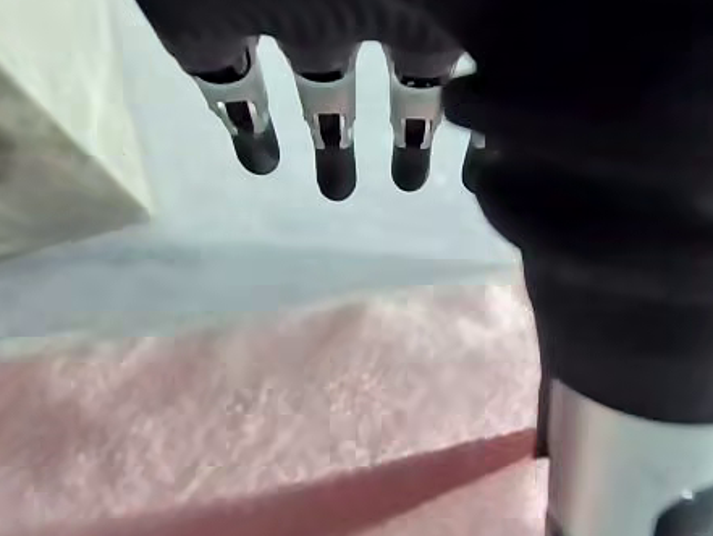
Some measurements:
How far into the scene is the spot at column 679, row 463, counting from the camera in cm?
6.7 cm.
How far into the scene is the spot at column 683, row 216, counting from the camera in cm?
About 5.1 cm from the camera.
What's the depth of the spot at column 319, row 91 in this frame in cm?
14.1 cm.
Is the distance from the camera to the spot at column 34, row 148 smaller than the distance from the camera to the spot at column 573, row 426?
No.
how far is the spot at column 75, row 151 from the spot at column 679, row 463 in real life
Report lengths in cm.
About 21.2 cm.
